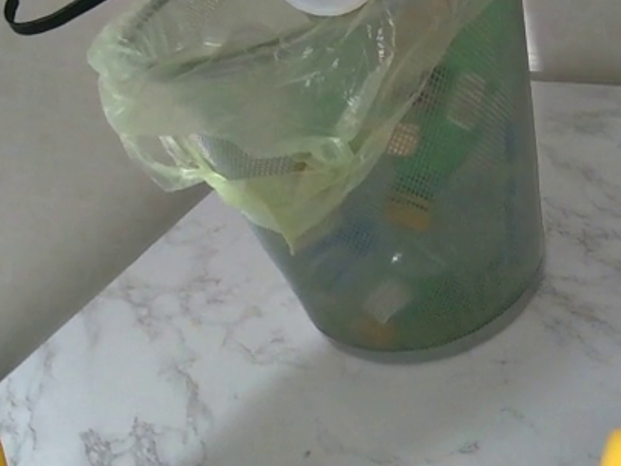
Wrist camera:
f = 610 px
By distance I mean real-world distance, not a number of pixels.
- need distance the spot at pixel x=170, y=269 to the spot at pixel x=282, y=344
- About 20.8 cm.
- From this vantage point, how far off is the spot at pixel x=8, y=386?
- About 63.2 cm.
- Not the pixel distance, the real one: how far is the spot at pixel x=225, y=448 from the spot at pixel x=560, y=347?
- About 26.1 cm.
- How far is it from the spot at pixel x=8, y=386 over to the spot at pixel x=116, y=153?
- About 29.8 cm.
